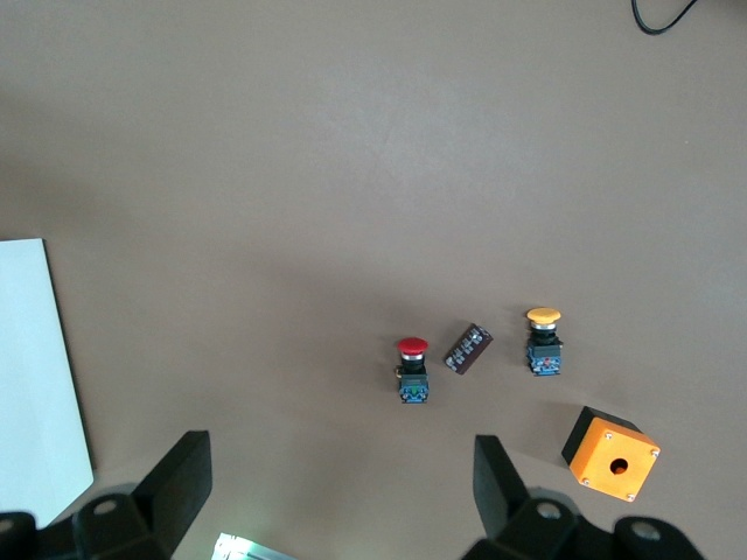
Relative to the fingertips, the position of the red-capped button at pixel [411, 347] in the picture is higher.
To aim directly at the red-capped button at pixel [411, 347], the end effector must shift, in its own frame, down.
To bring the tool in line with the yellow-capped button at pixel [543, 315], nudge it right.
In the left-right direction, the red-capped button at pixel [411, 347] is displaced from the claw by 0.057 m right.
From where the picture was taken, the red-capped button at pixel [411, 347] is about 0.557 m away.
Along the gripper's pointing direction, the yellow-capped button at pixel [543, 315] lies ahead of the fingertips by 0.378 m.
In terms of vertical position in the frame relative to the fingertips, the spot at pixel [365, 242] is further up.
